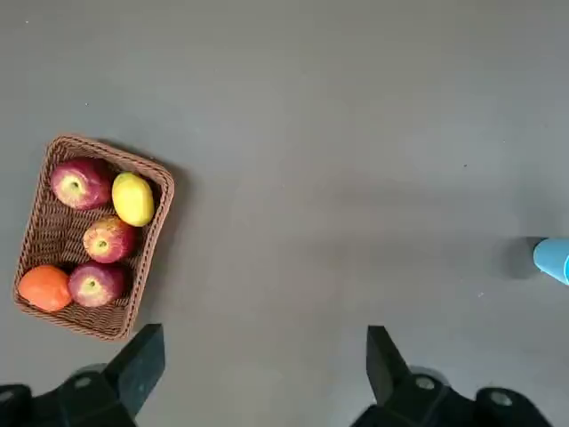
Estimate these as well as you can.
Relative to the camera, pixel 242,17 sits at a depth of 533 mm.
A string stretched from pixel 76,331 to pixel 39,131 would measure 350 mm.
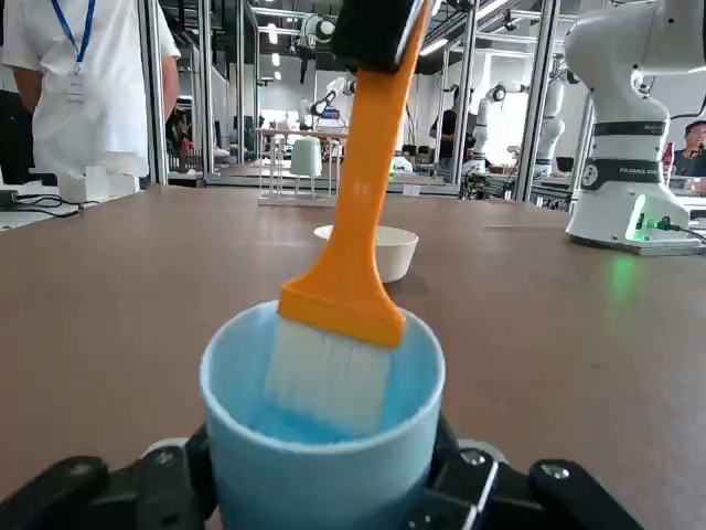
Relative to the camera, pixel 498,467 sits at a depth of 99 mm.
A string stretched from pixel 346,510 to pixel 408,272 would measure 434 mm.
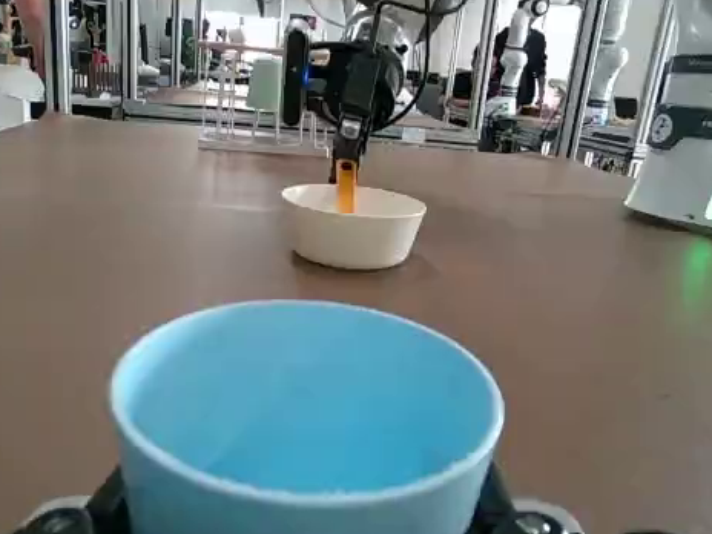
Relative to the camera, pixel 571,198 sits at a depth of 891 mm.
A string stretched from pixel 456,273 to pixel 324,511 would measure 404 mm.
